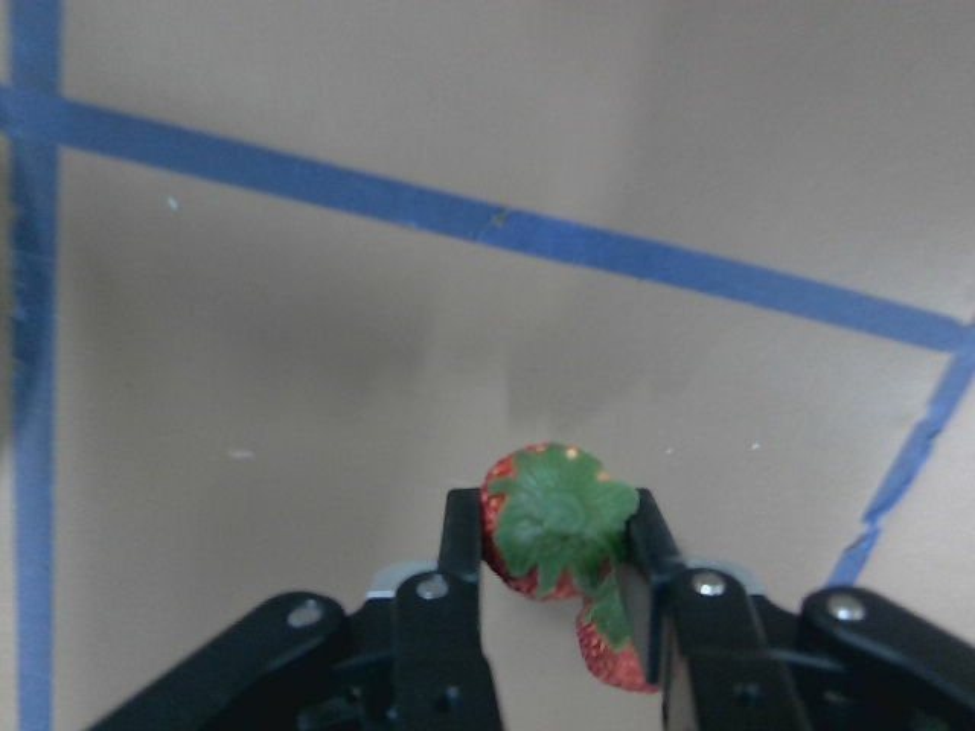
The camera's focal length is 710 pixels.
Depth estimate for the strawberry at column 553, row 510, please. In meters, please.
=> 0.143 m
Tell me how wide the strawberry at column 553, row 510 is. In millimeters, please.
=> 30 mm
